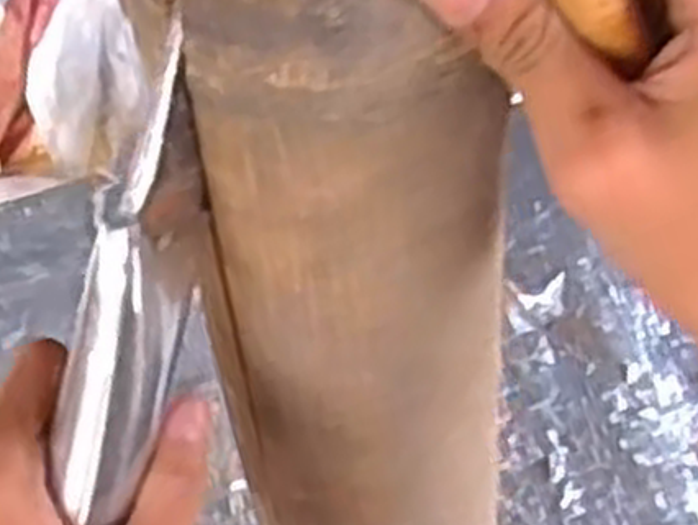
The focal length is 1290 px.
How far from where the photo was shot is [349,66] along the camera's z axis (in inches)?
12.57

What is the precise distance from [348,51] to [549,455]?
52.3cm

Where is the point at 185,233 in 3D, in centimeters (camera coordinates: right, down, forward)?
(-4.6, -0.8, 37.1)

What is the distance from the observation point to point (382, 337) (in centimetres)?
40.7

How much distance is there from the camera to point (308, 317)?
0.397 metres

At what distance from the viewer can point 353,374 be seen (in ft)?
1.366

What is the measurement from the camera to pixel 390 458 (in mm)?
454

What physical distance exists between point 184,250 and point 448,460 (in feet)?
0.497

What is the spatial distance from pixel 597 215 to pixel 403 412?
14.9 cm

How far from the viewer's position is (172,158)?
0.350 m

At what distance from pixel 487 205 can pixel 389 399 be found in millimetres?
81

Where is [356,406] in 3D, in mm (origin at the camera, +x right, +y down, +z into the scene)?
(3, 47, 428)

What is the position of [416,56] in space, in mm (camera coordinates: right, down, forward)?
(17, -51, 321)

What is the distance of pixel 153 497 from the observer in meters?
0.393

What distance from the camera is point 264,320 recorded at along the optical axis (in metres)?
0.405

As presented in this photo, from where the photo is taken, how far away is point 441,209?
0.372 m
